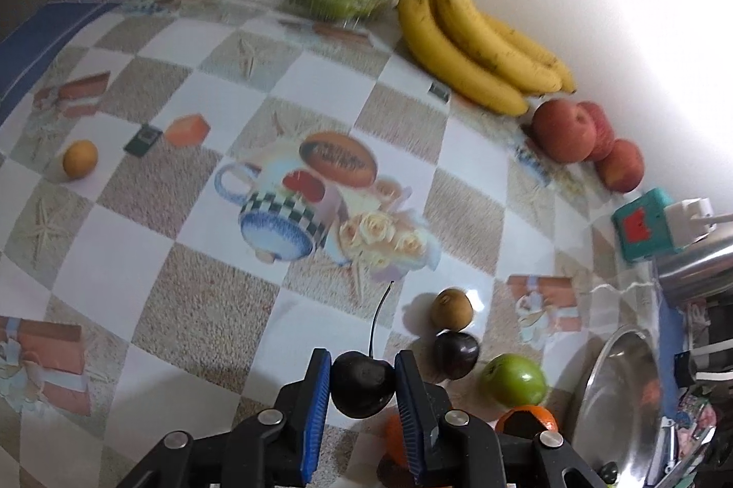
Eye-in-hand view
(1) If the image is rotated 180 degrees, which side of the green fruit at (513, 379) does the dark cherry at (362, 383) end up on: right or left?
Solution: right
(2) From the camera's view, the space between the green fruit at (513, 379) and the dark cherry at (362, 383) lies on which side of the green fruit at (513, 379), left or right?
Solution: left
